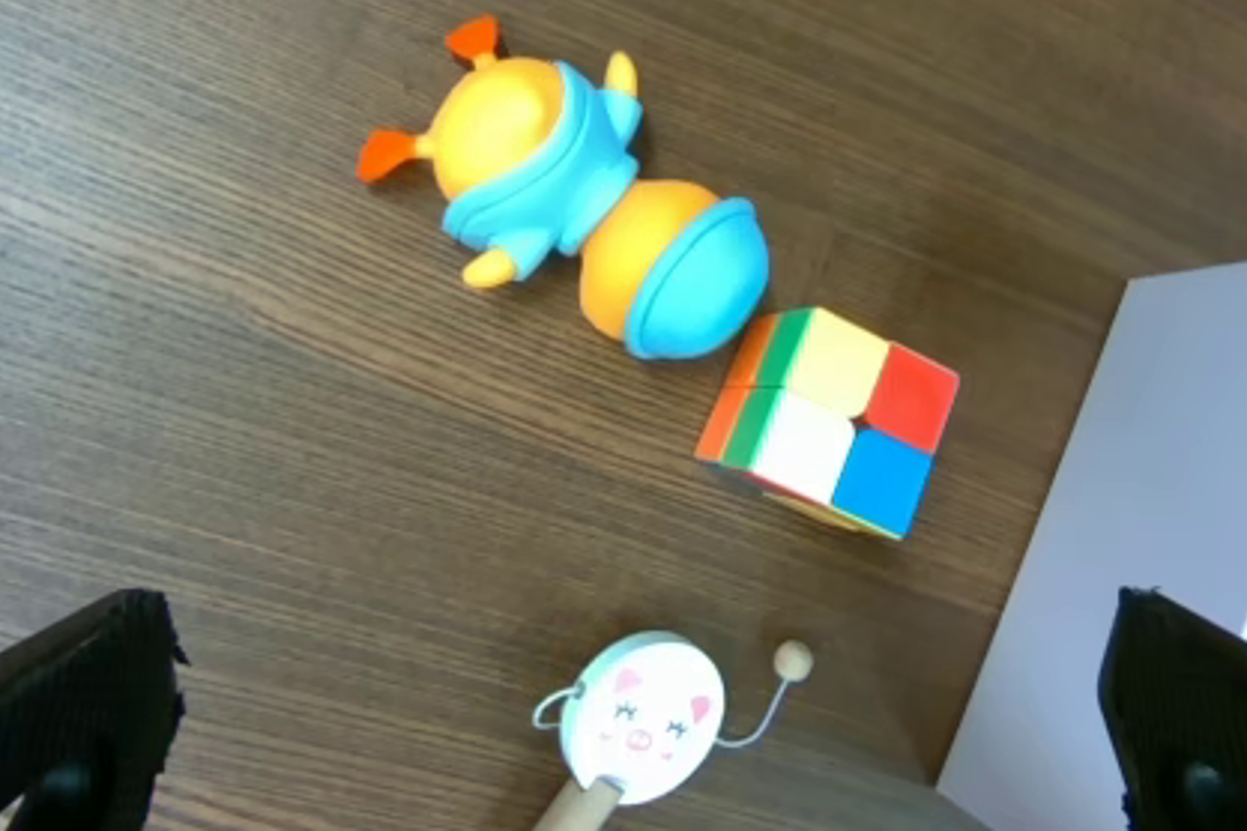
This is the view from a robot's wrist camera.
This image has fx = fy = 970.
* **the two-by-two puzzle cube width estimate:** 6.4 cm
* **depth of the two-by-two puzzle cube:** 26.5 cm
